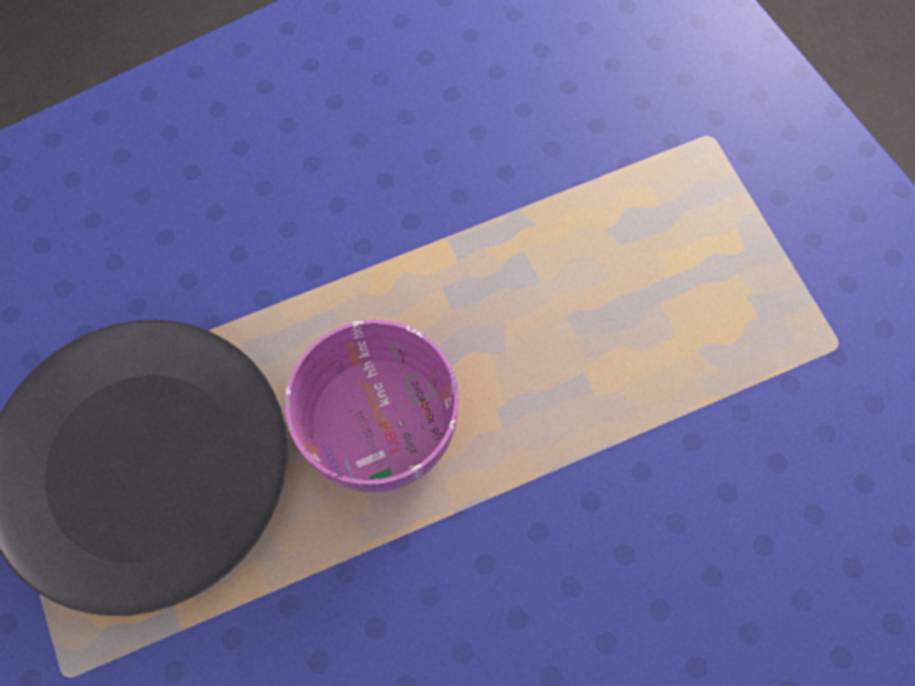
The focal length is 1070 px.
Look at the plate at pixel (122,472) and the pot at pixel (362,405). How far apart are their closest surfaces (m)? 0.01 m
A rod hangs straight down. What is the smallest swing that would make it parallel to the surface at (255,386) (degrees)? 63 deg
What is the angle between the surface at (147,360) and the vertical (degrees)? 71 deg
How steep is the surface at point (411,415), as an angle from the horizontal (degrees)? 0 deg
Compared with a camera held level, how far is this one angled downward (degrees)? 68 deg
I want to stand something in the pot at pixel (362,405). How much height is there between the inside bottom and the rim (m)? 0.05 m
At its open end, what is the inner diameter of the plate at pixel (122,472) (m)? 0.22 m
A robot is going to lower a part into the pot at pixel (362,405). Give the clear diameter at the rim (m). 0.12 m
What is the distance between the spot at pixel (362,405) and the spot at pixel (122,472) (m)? 0.18 m
